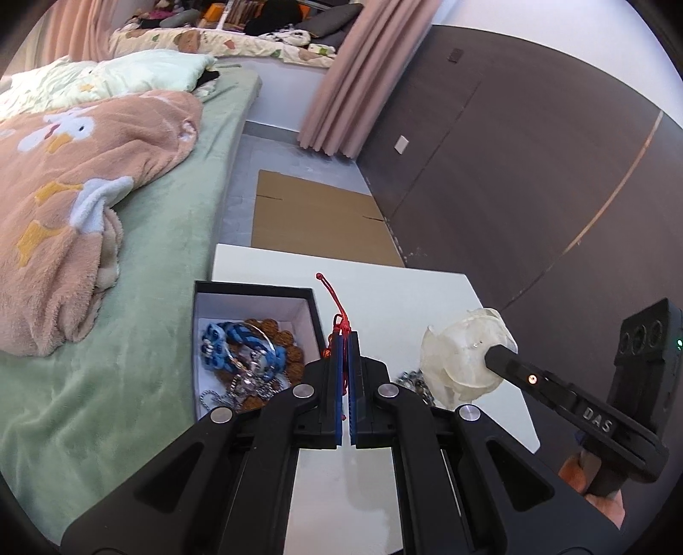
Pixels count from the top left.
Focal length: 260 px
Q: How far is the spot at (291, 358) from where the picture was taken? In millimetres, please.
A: I'd say 224 millimetres.
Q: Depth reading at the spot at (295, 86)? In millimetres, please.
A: Roughly 1292 millimetres from the viewpoint.
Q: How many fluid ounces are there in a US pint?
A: There are 16 US fluid ounces in a US pint.
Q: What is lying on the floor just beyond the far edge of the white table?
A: It is a flat piece of brown cardboard.
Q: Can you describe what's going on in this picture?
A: A gripper holds a red braided cord above a white table with an open box of bracelets and beads, beside a bed with a green sheet and a pink blanket.
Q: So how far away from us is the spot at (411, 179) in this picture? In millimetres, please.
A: The spot at (411, 179) sits about 1210 millimetres away.
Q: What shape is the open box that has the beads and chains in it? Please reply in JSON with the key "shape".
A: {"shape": "rectangular"}
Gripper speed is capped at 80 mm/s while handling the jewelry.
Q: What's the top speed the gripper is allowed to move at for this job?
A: 80 mm/s
